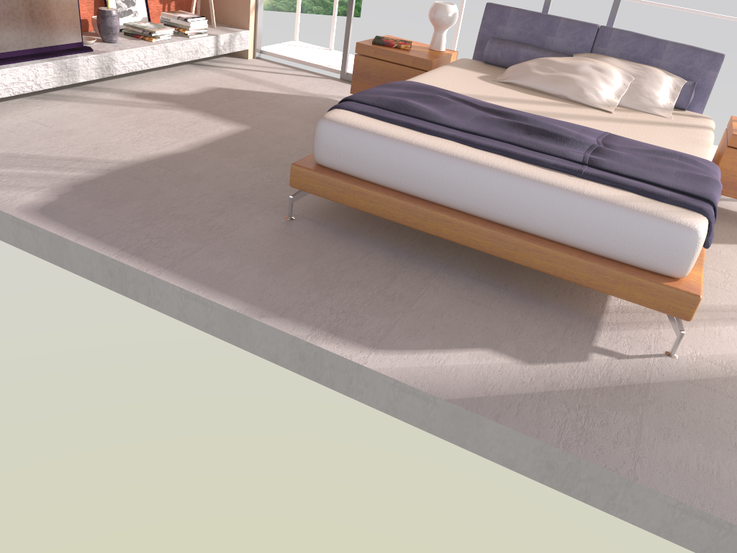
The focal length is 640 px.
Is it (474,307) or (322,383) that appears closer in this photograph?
(322,383)

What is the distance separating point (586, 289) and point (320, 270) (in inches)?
51.7

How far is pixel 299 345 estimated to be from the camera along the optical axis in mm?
2500

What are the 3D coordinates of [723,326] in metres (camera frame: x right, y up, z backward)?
(1.68, -0.24, -3.01)

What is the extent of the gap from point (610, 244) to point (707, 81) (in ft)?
7.69

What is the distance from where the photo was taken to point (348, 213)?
3520mm

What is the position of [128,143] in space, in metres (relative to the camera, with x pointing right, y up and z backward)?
(-1.49, 0.82, -3.96)

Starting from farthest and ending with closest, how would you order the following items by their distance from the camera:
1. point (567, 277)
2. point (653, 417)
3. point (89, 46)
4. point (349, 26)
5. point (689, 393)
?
point (349, 26) > point (89, 46) > point (567, 277) > point (689, 393) > point (653, 417)

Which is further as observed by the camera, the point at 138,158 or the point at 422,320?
the point at 138,158

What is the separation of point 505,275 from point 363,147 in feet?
3.08

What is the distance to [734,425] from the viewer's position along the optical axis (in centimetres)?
239

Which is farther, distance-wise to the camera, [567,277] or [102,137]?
[102,137]

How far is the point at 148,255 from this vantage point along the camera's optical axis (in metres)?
2.86

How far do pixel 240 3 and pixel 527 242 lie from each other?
445 centimetres

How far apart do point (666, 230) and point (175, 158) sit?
2.75 metres

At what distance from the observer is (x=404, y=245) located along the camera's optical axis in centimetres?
328

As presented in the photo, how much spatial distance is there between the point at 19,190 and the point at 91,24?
2.57 m

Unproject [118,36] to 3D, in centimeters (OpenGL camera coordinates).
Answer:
(-194, 187, -496)

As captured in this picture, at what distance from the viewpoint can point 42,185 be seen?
331 centimetres

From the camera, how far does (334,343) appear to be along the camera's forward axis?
2.49 meters

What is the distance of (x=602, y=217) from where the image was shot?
266 cm

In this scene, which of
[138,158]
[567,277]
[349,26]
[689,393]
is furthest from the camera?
[349,26]

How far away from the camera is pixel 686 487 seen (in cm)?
208
